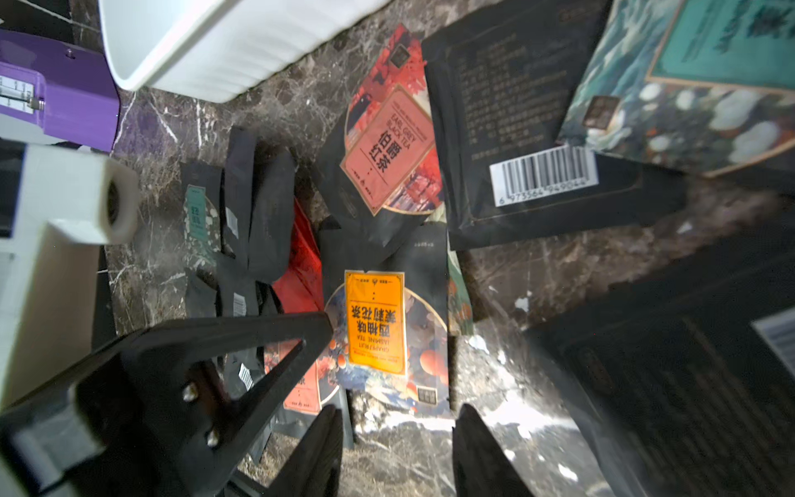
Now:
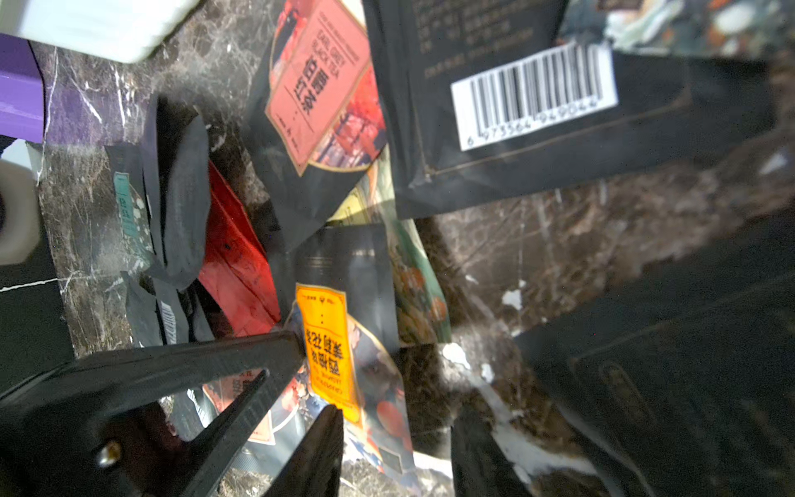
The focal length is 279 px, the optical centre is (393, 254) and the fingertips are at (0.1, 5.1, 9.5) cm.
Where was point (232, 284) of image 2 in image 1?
[293, 283]
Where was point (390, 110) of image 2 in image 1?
[447, 178]
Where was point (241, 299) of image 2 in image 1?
[298, 295]
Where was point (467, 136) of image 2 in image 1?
[499, 197]
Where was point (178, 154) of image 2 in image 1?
[266, 179]
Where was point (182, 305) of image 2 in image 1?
[256, 296]
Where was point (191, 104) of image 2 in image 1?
[269, 139]
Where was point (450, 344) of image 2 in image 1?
[473, 336]
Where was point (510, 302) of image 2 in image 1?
[521, 306]
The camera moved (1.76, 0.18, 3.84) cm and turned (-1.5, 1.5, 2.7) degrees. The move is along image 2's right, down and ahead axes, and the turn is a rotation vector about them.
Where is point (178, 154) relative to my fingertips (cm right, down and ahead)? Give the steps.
In image 1: (266, 179)
Lens distortion: small
Without the rotation = (266, 179) rotated by (1.5, -1.5, -2.7) degrees = (252, 176)
Shift in x = 252 − 178 = 74 px
Pixels from centre = 252 − 393 = -141 px
Depth = (focal length × move right − pixels from centre × move ahead) / shift = (279 × 1.76 − (-141) × 3.84) / 74 = (491.04 − (-541.44)) / 74 = 1032.48 / 74 = 14.0 cm
Right of the camera ≈ -10.8 cm
Down from the camera ≈ -4.7 cm
From the fingertips = (right, down, depth) − fingertips = (-10.8, -4.7, 14.0) − (0.1, 5.1, 9.5) = (-10.9, -9.8, 4.5) cm
Is that point where the fingertips would close? no
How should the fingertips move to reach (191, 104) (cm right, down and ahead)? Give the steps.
In image 1: (269, 139)
Lens distortion: small
Without the rotation = (269, 139) rotated by (1.5, -1.5, -2.7) degrees = (253, 135)
Shift in x = 253 − 191 = 62 px
Pixels from centre = 253 − 393 = -140 px
Depth = (focal length × move right − pixels from centre × move ahead) / shift = (279 × 1.76 − (-140) × 3.84) / 62 = (491.04 − (-537.6)) / 62 = 1028.64 / 62 = 16.6 cm
Right of the camera ≈ -12.0 cm
Down from the camera ≈ -8.3 cm
From the fingertips = (right, down, depth) − fingertips = (-12.0, -8.3, 16.6) − (0.1, 5.1, 9.5) = (-12.1, -13.4, 7.1) cm
Is that point where the fingertips would close? no
